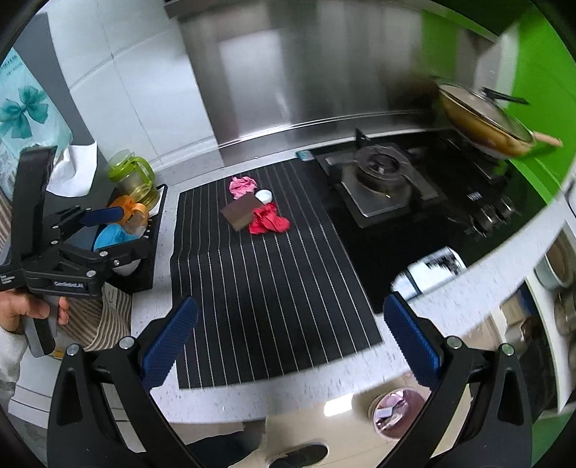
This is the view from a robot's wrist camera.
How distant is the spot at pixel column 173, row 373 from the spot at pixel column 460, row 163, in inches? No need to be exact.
Roughly 31 in in a straight line.

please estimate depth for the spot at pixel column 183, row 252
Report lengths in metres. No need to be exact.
About 0.39 m from the camera.

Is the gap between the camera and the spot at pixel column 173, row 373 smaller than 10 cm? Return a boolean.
False

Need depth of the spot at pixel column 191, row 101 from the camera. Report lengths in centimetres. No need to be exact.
40 cm from the camera.

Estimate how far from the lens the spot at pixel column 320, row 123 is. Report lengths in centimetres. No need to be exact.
The spot at pixel column 320, row 123 sits about 51 cm away.

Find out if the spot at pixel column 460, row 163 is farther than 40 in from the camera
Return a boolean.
False

